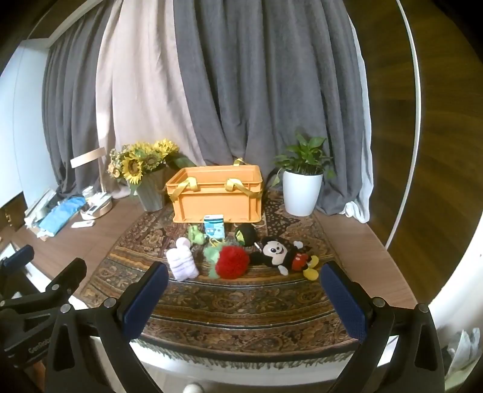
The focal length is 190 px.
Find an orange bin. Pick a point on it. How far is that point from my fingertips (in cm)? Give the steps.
Where the fingertips would meet: pixel (245, 259), depth ≈ 12.9 cm
Orange bin: pixel (227, 190), depth ≈ 53.3 cm
Forward = object depth - fingertip depth = 53.3 - 12.9 = 40.4 cm
Right of the fingertips ≈ -5.1 cm
Down from the fingertips ≈ -8.7 cm
Total distance = sqrt(forward^2 + right^2 + down^2) = sqrt(40.4^2 + (-5.1)^2 + (-8.7)^2) = 41.6 cm
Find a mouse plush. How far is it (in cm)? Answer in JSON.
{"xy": [274, 254], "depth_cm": 40.5}
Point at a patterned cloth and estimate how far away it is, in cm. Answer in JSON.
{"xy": [260, 317], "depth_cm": 30.7}
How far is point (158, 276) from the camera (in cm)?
9.1
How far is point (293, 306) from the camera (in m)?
0.32
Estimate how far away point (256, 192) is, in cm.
53.9
